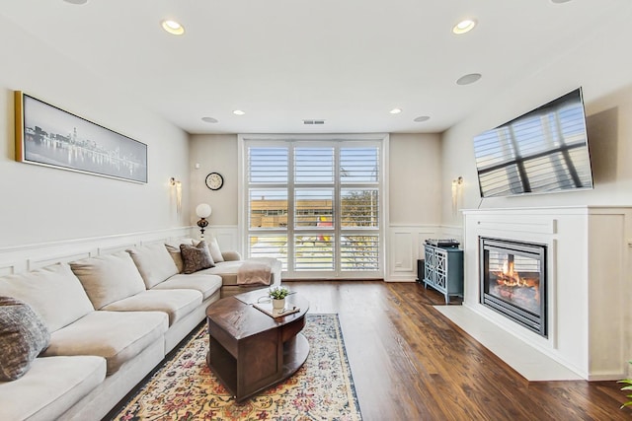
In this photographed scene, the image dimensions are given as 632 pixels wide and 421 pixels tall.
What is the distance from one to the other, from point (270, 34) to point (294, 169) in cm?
280

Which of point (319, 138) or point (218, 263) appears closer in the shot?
point (218, 263)

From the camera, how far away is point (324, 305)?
3.52 meters

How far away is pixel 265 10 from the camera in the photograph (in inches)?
72.2

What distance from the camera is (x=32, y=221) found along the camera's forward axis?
6.83ft

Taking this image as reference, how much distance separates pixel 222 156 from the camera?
4.76 metres

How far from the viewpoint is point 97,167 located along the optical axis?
2682 millimetres

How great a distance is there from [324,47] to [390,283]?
12.5ft

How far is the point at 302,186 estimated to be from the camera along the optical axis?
15.7 ft

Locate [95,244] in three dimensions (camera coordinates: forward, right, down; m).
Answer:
(2.65, -2.25, 0.34)

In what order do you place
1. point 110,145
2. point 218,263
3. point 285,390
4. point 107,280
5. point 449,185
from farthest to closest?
1. point 449,185
2. point 218,263
3. point 110,145
4. point 107,280
5. point 285,390

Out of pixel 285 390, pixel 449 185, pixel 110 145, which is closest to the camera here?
pixel 285 390

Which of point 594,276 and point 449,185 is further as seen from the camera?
point 449,185

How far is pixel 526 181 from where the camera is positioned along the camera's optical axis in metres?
2.68

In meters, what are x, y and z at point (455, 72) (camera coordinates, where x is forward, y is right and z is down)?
(2.64, 1.42, -1.40)

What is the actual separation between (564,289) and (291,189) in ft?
12.4

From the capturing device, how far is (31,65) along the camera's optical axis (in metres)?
2.07

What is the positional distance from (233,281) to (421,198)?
3.51m

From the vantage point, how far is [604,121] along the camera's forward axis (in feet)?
6.84

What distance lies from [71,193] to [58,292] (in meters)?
1.04

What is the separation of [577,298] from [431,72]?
2351 millimetres

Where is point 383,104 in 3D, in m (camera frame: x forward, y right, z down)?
(3.43, 0.89, -1.41)

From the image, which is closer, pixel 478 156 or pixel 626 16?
pixel 626 16
